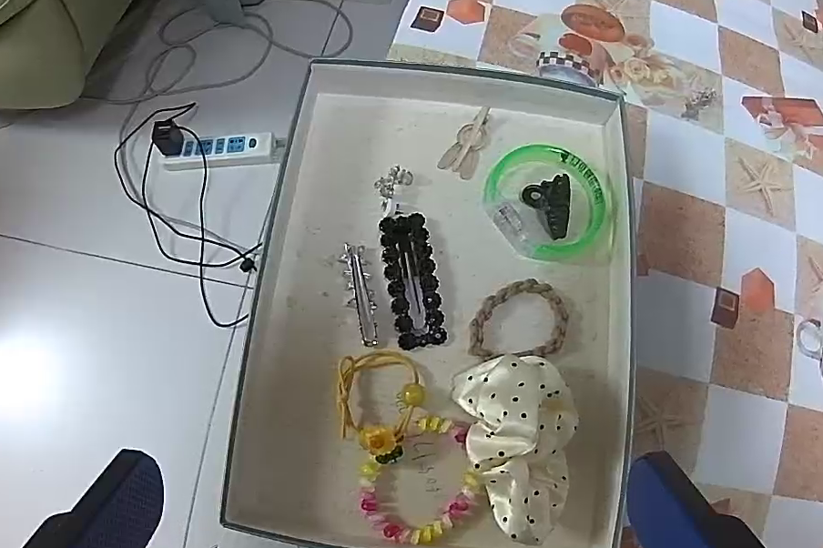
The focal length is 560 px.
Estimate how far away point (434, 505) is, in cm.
29.3
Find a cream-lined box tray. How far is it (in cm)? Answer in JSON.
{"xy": [365, 116], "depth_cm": 36.6}
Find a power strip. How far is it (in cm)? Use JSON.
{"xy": [218, 149], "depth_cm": 98.3}
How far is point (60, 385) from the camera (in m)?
0.894
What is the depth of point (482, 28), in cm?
39.3
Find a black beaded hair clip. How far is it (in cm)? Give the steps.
Pixel: (411, 273)
Edges: (399, 214), (423, 345)
Size in pixels = sqrt((423 - 399)**2 + (345 - 214)**2) = 133 px
Physical size ~ 8.0 cm
Distance from the camera = focal length * physical size / size in pixels = 560 * 8.0 / 133 = 33.7 cm
